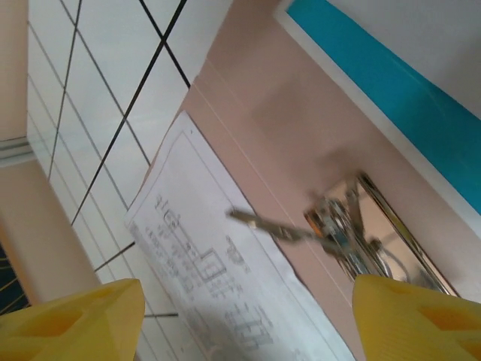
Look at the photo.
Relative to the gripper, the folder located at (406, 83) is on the right.
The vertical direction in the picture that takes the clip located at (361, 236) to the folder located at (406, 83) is up.
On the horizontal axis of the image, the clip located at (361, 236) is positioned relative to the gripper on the right.
